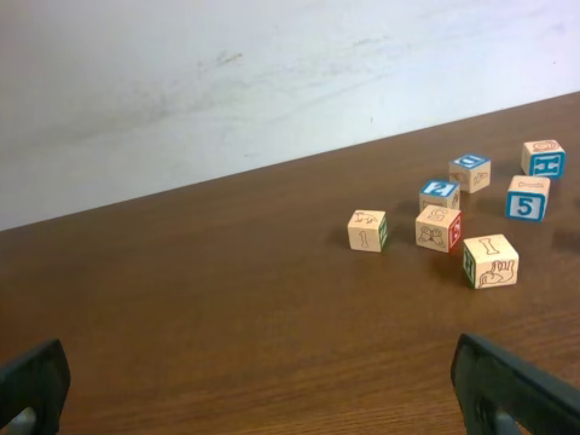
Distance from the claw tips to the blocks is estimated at 26.9 centimetres.
